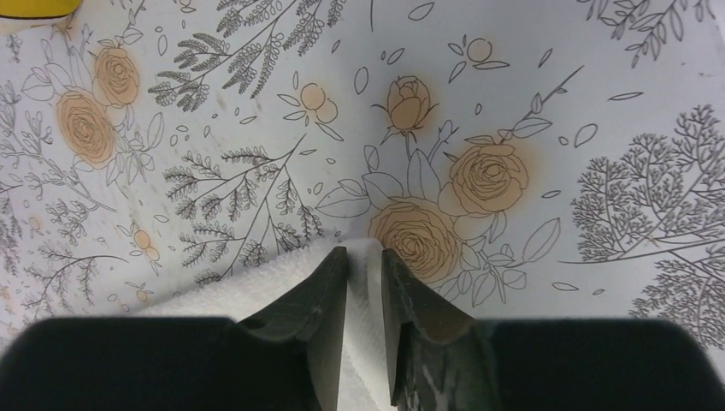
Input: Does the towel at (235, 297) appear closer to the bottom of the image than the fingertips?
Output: Yes.
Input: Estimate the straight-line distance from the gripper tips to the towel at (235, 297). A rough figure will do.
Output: The towel is 0.09 metres away.
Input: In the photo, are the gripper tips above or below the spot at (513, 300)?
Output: In the photo, the gripper tips are above the spot at (513, 300).
